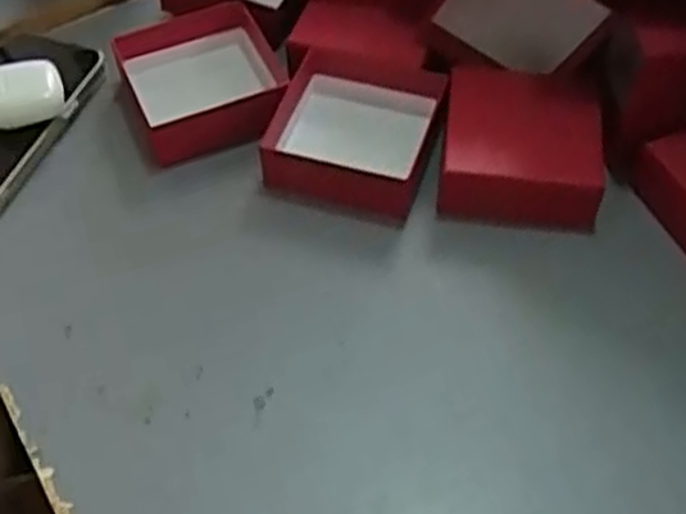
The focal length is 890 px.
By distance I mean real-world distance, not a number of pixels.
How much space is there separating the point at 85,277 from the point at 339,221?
144 millimetres

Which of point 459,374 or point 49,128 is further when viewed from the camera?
point 49,128

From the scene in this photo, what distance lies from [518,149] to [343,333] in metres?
0.141

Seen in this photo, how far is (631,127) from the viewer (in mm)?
490

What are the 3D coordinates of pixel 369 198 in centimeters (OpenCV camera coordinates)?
(1.5, -3.3, 49.5)

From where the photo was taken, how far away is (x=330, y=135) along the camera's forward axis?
0.565 m

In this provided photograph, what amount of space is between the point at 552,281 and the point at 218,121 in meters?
0.214

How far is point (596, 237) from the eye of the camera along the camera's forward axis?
50.2 centimetres

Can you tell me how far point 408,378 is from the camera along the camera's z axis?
482mm

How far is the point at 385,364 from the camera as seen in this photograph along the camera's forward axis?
479 millimetres

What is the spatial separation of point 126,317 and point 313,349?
101 millimetres

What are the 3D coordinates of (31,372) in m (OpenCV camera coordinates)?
(-0.159, 0.059, 0.455)

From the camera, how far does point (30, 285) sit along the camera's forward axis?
48.3cm

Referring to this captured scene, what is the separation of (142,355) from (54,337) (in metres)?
0.047

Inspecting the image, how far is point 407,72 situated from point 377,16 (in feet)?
0.130

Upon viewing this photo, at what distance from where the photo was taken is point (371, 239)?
1.629 ft

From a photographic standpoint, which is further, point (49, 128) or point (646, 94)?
point (49, 128)

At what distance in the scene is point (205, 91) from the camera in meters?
0.622

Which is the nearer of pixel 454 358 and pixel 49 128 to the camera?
pixel 454 358

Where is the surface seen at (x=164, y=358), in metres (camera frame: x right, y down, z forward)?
(-0.093, 0.053, 0.463)

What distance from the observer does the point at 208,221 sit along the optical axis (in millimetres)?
504
